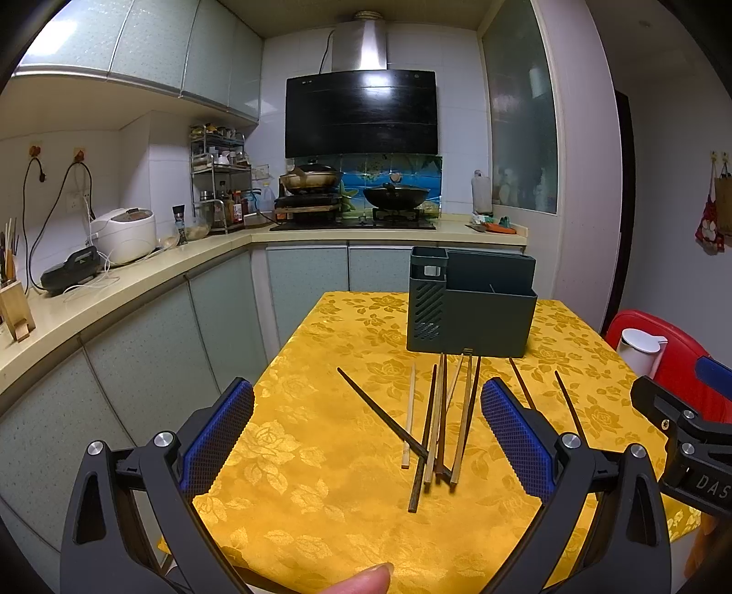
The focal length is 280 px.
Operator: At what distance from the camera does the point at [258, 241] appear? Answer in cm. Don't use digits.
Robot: one hundred sixteen centimetres
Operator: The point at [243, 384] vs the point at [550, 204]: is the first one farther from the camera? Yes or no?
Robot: no
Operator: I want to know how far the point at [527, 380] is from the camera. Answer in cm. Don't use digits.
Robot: thirty-seven centimetres
